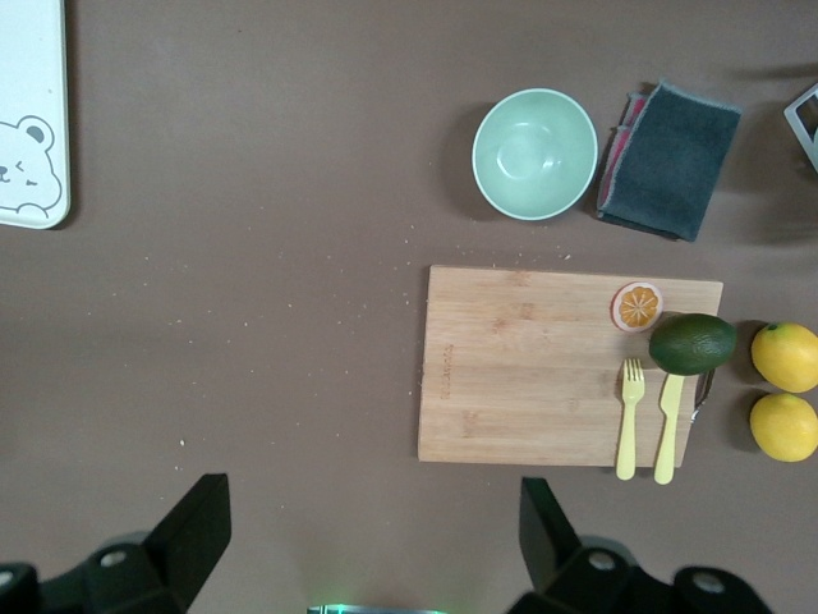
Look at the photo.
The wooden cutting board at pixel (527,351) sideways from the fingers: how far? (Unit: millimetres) Right: 145 mm.
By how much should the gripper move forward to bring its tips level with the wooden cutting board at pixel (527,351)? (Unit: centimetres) About 39.2 cm.
